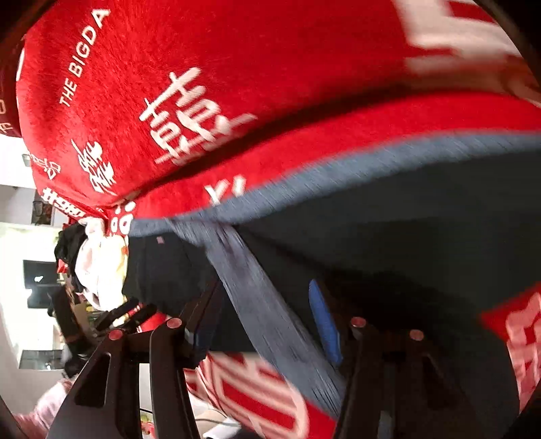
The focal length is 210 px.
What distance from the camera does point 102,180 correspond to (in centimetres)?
34.7

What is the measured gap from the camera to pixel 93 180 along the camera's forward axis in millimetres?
357

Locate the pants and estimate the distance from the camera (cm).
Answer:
[406,243], 13.1 cm

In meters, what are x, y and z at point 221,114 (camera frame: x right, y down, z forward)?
(-0.044, -0.116, 0.183)

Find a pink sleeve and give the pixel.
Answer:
(51, 402)

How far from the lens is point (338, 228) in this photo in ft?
0.548

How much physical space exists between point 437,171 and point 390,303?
114 mm

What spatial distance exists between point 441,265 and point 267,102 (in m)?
0.195

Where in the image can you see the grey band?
[257,297]

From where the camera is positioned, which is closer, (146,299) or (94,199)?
(146,299)

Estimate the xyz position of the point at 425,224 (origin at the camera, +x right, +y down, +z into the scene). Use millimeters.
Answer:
(120, -4, 123)

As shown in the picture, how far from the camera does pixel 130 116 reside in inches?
7.79

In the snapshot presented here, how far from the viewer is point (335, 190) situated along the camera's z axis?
176 mm

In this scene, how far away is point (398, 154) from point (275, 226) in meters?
0.137

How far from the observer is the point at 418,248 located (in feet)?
0.408

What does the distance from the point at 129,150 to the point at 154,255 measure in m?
0.188

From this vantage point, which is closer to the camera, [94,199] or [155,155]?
[155,155]

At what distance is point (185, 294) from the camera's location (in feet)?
0.931

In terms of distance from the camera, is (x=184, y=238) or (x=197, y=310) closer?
(x=197, y=310)

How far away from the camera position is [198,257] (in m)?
0.277
